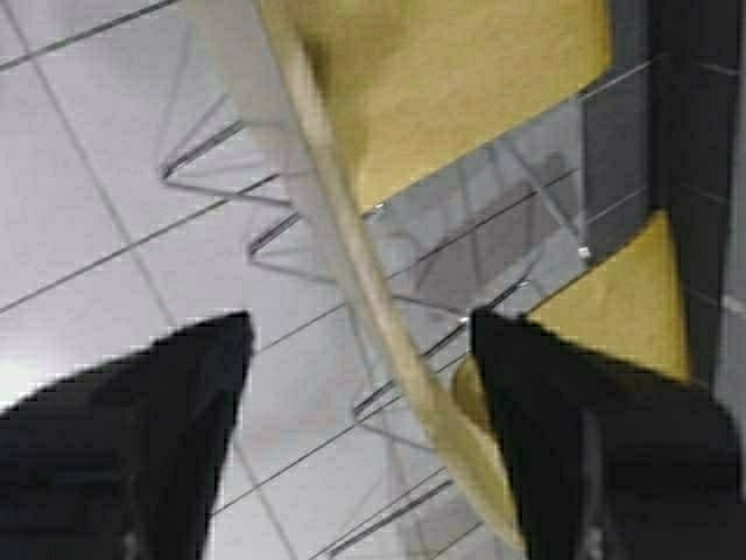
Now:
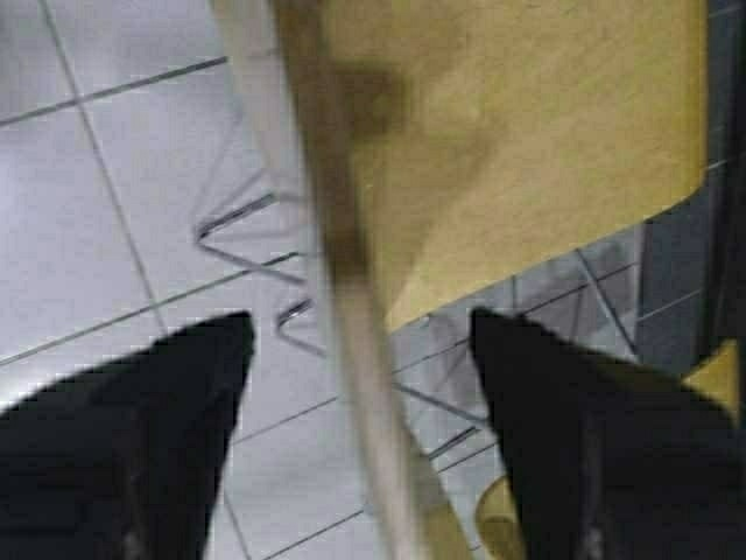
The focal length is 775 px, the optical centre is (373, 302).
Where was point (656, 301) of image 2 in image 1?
[601, 199]
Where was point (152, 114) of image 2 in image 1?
[103, 63]
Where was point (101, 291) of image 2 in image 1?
[78, 237]
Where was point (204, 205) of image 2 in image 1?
[164, 146]
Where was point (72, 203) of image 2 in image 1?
[40, 155]
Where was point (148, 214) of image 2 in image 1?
[112, 159]
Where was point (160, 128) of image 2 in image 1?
[113, 76]
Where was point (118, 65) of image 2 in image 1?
[65, 18]
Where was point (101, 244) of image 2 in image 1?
[72, 192]
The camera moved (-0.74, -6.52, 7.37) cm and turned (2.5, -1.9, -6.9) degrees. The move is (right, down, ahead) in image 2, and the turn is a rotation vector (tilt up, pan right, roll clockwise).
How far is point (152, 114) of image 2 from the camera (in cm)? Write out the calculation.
Match in image 1: (103, 63)
Lens distortion: small
With the camera's turn undone = (103, 63) rotated by (-2.5, 1.9, 6.9) degrees = (163, 73)
Shift in y = 73 - 114 = -41 px
Pixels from centre = 73 - 302 = -229 px
Depth = (focal length * move down - pixels from centre * move ahead) / shift = (775 * (-6.52) - (-229) * 7.37) / (-41) = (-5053 - (-1687.73)) / (-41) = -3365.27 / (-41) = 82.1 cm
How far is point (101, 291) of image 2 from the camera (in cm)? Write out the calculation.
Match in image 1: (78, 237)
Lens distortion: small
With the camera's turn undone = (78, 237) rotated by (-2.5, 1.9, 6.9) degrees = (116, 239)
Shift in y = 239 - 291 = -52 px
Pixels from centre = 239 - 302 = -63 px
Depth = (focal length * move down - pixels from centre * move ahead) / shift = (775 * (-6.52) - (-63) * 7.37) / (-52) = (-5053 - (-464.31)) / (-52) = -4588.69 / (-52) = 88.2 cm
